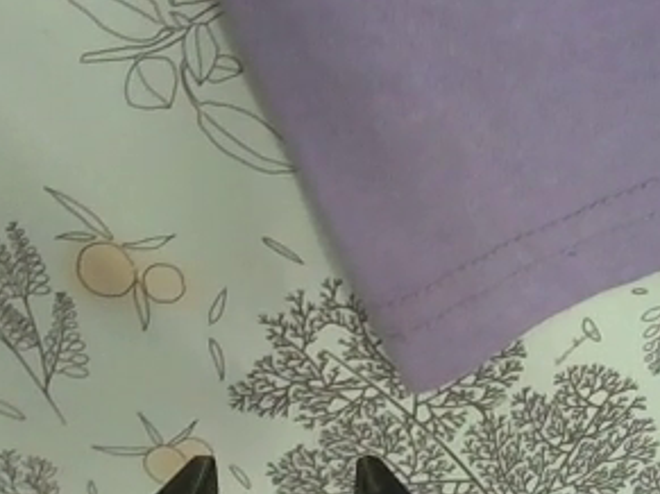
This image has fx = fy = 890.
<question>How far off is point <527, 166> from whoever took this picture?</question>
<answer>16.7 centimetres</answer>
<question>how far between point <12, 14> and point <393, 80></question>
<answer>6.3 centimetres</answer>
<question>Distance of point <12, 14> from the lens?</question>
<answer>14.5 centimetres</answer>
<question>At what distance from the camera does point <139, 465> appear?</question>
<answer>18.5 centimetres</answer>
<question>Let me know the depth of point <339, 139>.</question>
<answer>16.0 centimetres</answer>
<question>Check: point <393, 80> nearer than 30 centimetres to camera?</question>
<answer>yes</answer>
